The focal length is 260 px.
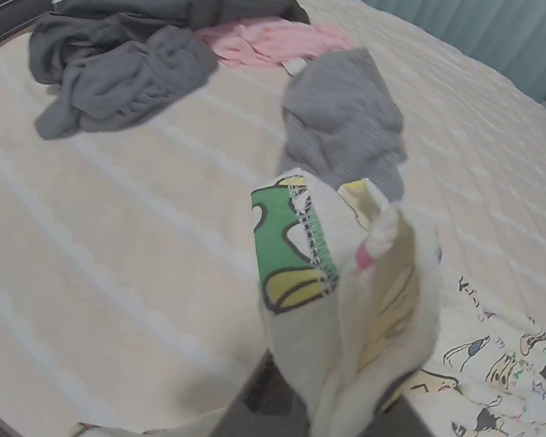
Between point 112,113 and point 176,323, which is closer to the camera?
point 176,323

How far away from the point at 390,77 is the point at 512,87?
2.507 feet

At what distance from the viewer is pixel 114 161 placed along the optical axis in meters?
0.24

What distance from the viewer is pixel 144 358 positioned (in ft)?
0.55

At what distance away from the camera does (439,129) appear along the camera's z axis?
368 millimetres

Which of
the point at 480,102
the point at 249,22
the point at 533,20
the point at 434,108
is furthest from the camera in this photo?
the point at 533,20

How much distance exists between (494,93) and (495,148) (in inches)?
15.69

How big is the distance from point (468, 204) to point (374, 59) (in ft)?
1.24

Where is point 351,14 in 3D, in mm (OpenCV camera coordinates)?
(224, -626, 636)

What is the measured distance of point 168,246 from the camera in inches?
8.28

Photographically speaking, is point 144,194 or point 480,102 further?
point 480,102

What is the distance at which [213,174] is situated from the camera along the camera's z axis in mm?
252

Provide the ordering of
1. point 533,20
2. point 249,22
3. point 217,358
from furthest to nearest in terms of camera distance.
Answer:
1. point 533,20
2. point 249,22
3. point 217,358

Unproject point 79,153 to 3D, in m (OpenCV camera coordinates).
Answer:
(-0.198, -0.057, 0.234)

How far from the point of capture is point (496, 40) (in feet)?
2.59

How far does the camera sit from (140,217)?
0.22 meters

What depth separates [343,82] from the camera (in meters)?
0.23

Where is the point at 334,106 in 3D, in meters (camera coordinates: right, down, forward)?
(0.054, -0.099, 0.215)

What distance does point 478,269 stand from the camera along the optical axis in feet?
0.79

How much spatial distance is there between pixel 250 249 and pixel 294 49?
1.017 feet

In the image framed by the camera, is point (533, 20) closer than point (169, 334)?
No

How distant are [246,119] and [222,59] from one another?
136mm

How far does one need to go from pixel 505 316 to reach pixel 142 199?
377 mm
